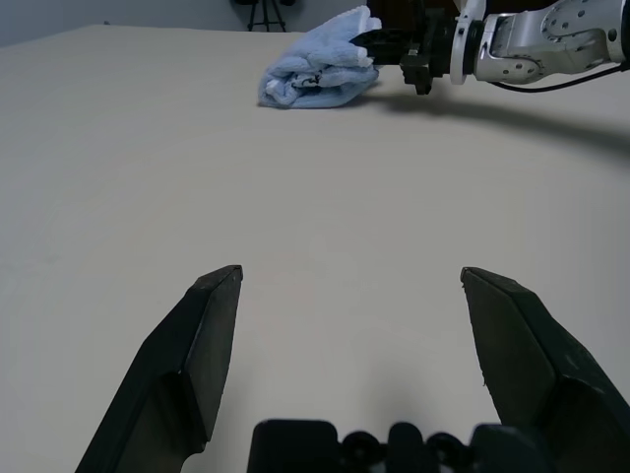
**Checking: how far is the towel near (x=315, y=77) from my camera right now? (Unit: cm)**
43.7 cm

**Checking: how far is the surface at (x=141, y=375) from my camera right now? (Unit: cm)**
7.4 cm

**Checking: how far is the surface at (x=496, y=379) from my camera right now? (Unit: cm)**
9.5 cm

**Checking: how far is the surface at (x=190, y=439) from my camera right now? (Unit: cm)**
8.3 cm

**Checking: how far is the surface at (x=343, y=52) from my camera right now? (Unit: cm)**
40.9 cm

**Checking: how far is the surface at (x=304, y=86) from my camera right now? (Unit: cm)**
44.7 cm

